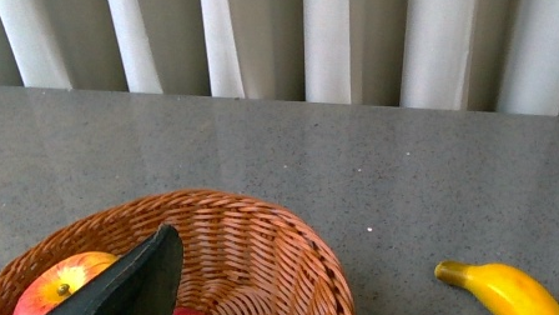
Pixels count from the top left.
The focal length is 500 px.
What would it take, sideways and vertically, for the arm to point at the basket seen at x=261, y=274 (inches)?
2.5 in left, 8.4 in down.
For the red apple seen at x=77, y=269, what's the left/right correction for the gripper (inches)?
6.7 in left.
What's the approach-axis offset to the red apple seen at x=77, y=269 from the fingertips (inches)?
6.0 in.
In the image, to point at the red apple seen at x=77, y=269, up or down for the end effector?
Down.
How far must the end effector move forward until its tips are level with the basket (inches)?
8.0 in.
